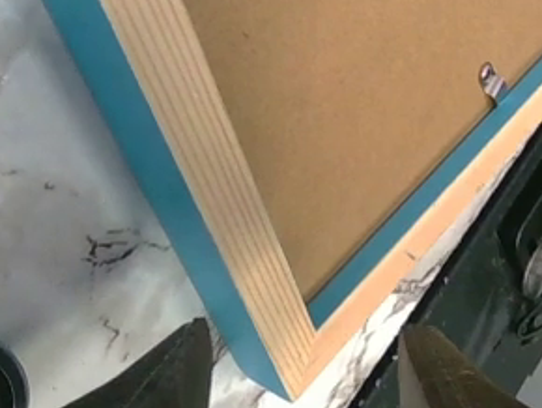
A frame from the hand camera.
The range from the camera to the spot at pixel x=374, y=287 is 8.1 inches.
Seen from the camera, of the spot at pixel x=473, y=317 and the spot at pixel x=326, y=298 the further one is the spot at pixel x=473, y=317.
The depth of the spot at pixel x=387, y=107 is 8.0 inches.
